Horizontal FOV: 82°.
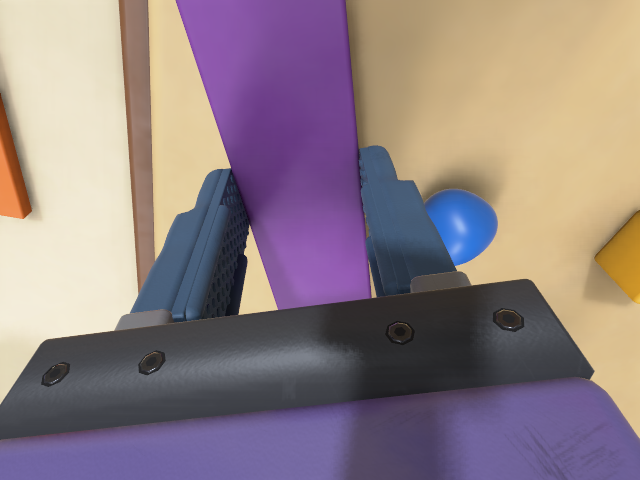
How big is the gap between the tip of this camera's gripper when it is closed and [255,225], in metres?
0.026

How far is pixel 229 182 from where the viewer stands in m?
0.139

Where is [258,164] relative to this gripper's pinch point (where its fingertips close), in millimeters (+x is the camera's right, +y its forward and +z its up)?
(-16, -11, 7)

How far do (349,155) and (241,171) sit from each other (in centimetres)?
4.2

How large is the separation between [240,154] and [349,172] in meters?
0.042

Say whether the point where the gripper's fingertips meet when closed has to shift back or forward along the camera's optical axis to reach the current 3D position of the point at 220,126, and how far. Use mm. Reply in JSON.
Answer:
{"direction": "back", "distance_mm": 21}

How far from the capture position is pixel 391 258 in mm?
91

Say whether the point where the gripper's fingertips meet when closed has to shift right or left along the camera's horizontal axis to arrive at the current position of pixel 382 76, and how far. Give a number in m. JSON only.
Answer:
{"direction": "right", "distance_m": 0.042}

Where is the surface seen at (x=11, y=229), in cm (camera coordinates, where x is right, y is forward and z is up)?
(-24.6, 29.3, 0.8)

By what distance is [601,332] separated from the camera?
356 mm

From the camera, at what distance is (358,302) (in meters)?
0.068

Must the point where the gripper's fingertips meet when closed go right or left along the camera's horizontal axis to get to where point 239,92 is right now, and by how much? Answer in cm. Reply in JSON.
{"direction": "left", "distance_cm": 1.9}

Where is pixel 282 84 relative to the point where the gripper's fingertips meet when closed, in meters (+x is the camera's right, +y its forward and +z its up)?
(-0.005, -0.029, 0.031)

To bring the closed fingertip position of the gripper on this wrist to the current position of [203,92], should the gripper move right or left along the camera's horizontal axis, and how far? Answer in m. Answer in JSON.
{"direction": "left", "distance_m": 0.057}

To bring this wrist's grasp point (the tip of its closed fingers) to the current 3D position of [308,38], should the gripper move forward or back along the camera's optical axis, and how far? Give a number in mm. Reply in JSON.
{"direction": "back", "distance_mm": 37}

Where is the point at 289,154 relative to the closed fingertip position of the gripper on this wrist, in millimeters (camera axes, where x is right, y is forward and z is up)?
(-4, -13, 11)

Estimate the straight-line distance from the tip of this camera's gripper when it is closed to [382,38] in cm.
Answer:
10.0

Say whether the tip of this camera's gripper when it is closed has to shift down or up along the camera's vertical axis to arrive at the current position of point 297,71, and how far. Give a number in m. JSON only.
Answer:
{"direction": "up", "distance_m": 0.034}

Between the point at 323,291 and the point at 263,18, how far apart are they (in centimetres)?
12.0

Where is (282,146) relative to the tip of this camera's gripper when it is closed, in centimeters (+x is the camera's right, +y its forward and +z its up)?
(-0.6, -1.5, 1.3)
